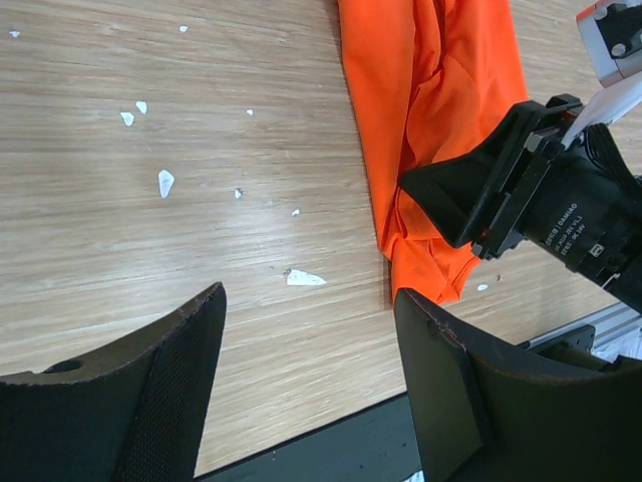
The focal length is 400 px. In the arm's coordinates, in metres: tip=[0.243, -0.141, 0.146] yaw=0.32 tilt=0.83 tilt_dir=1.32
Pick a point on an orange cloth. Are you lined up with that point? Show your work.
Orange cloth: pixel (433, 67)
Spot straight below the gripper: (210, 234)
Offset right in the picture ≈ 0.175 m
Offset up in the picture ≈ 0.120 m
Picture right, in the arm's axes = (cos(yaw), sin(yaw)) = (cos(0.32), sin(0.32)) = (0.949, 0.315)
Picture up, in the arm's axes = (-sin(yaw), cos(yaw)) = (-0.315, 0.949)
Move = offset right · picture right + offset up · picture up = 0.175 · (0.949, 0.315) + 0.120 · (-0.315, 0.949) = (0.128, 0.169) m
Goal = tip + move = (0.243, -0.141) + (0.128, 0.169) = (0.371, 0.028) m
Length of the move = √(0.128² + 0.169²) = 0.212 m
Lined up (within 0.02 m)? 0.212 ≥ 0.02, so no
